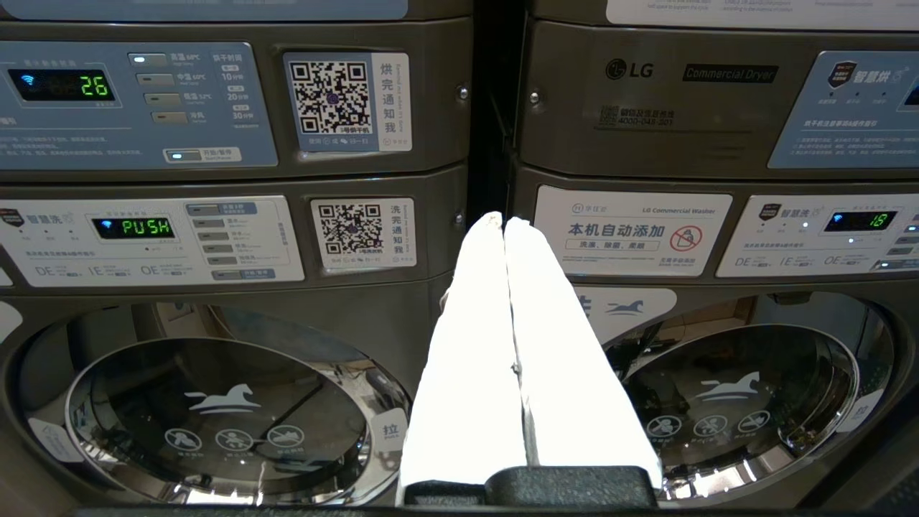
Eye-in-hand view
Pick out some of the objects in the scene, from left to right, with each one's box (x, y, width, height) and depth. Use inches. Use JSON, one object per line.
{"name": "gray front-load washing machine", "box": [0, 0, 472, 516], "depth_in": 17.9}
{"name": "gray front-load washing machine", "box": [501, 0, 418, 508], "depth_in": 18.0}
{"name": "gray commercial dryer", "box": [516, 0, 403, 180], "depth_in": 15.4}

